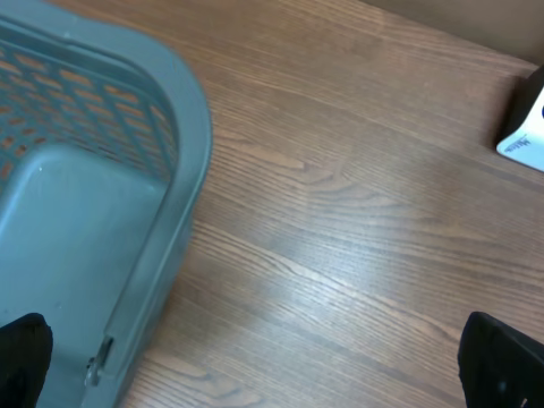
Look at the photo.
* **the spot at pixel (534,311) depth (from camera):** 46.7cm
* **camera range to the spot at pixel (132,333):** 17.0cm
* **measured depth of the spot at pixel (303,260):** 46.1cm
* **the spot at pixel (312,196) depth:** 47.6cm
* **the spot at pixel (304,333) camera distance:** 44.5cm
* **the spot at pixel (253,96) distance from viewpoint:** 49.6cm
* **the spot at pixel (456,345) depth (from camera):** 45.4cm
